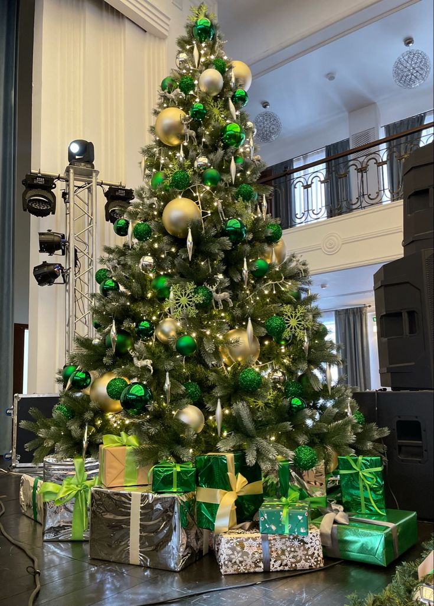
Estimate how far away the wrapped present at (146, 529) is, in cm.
172.0
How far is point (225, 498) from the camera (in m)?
1.755
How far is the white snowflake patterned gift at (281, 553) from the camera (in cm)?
165.3
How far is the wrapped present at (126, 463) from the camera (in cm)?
186.9
